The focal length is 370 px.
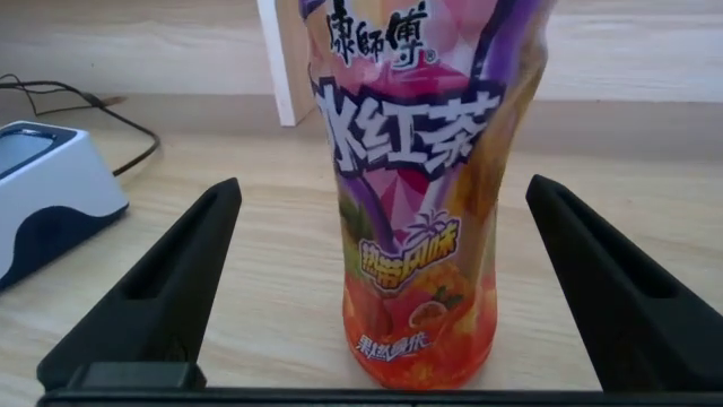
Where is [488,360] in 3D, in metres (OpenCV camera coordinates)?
(0.056, 0.067, 0.158)

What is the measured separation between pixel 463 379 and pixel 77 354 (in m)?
0.120

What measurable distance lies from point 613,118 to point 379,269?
1.149ft

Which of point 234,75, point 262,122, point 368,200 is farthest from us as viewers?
point 234,75

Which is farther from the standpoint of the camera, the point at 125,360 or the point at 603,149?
the point at 603,149

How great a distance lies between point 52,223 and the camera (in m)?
0.237

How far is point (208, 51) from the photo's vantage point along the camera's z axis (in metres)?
0.486

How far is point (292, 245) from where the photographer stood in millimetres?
232

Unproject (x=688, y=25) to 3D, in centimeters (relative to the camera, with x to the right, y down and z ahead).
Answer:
(29.5, -16.0, 32.7)

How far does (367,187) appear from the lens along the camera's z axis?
8.9cm

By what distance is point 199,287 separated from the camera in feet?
0.286

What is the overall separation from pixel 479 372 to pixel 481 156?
4.31 inches

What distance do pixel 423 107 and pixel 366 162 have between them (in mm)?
19

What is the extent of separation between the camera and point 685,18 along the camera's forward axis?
0.324 meters

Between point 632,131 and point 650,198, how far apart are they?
0.110m

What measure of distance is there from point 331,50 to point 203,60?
50.0cm

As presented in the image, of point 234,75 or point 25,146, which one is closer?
point 25,146

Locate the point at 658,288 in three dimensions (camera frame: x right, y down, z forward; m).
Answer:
(0.064, 0.018, 0.078)

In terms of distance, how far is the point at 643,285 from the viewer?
0.261ft

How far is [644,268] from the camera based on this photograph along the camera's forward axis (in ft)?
0.267

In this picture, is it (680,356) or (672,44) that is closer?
(680,356)

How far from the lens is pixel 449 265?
106 mm

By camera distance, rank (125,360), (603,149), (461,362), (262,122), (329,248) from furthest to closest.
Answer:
(262,122)
(603,149)
(329,248)
(461,362)
(125,360)
